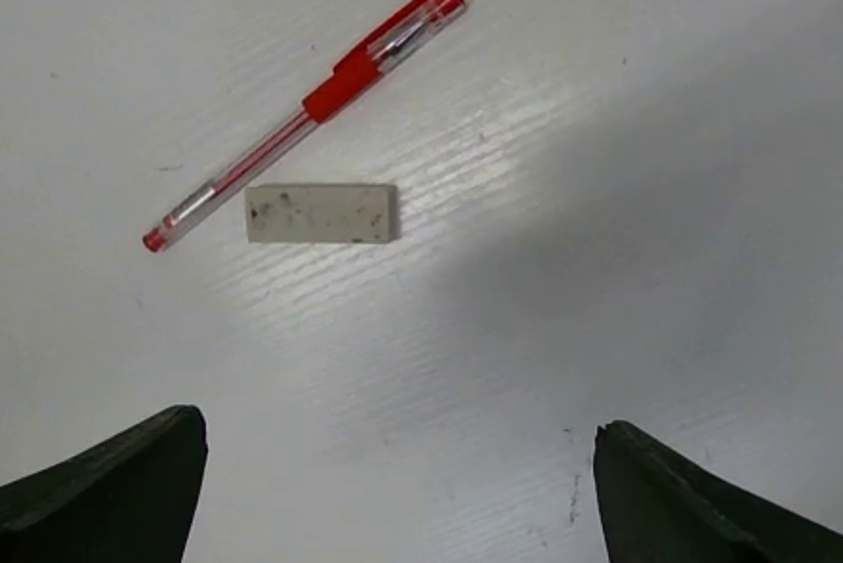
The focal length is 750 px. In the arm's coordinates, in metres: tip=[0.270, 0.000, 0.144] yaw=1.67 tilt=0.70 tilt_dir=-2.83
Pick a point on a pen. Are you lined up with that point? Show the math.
Pen: at (393, 42)
Spot straight below the gripper: (474, 319)
Offset right in the image ≈ -0.029 m
Offset up in the image ≈ 0.097 m
Image right, in the arm's axes = (cos(yaw), sin(yaw)) = (cos(1.67), sin(1.67)) = (-0.099, 0.995)
Image up, in the arm's axes = (-sin(yaw), cos(yaw)) = (-0.995, -0.099)
Move = offset right * image right + offset up * image up = -0.029 * (-0.099, 0.995) + 0.097 * (-0.995, -0.099) = (-0.094, -0.038) m
New position = tip + move = (0.270, 0.000) + (-0.094, -0.038) = (0.176, -0.038) m
Distance to move = sqrt((-0.094)^2 + (-0.038)^2) = 0.101 m
Lined up (within 0.02 m)? 0.101 >= 0.02, so no
